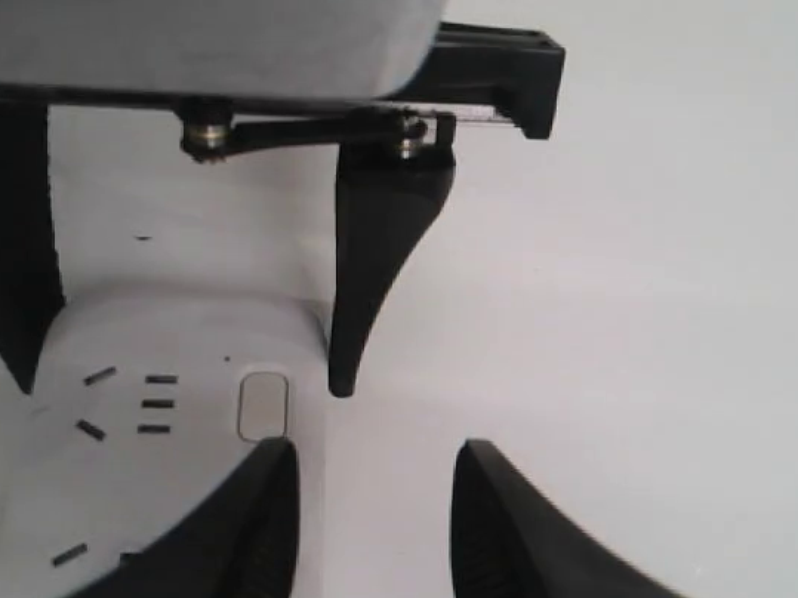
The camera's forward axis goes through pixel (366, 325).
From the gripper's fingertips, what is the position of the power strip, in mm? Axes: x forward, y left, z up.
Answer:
(51, 53, -1)
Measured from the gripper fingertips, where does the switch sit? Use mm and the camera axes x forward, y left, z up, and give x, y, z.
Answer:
(61, 28, 13)
